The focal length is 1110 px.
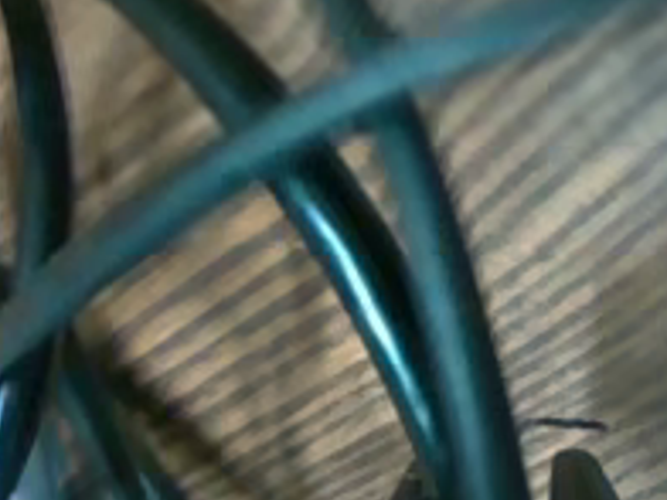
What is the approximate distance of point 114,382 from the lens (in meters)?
0.172

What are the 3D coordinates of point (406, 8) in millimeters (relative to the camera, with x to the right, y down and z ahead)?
(8, -26, 119)

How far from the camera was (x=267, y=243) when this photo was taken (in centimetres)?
14.4

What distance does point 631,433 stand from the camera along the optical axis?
12.3 cm

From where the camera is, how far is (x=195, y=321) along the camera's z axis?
0.157 m

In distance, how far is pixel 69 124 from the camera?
0.156 metres

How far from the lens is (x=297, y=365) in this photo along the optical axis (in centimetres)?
14.9

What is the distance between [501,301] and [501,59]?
28mm

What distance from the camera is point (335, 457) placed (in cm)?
15.1

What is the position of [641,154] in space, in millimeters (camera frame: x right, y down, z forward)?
(31, -9, 109)

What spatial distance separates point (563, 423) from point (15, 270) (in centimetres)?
7.7

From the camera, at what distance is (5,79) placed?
0.161m

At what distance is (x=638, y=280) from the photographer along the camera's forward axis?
115 mm

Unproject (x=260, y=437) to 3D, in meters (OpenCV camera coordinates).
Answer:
(-0.009, 0.025, 0.158)
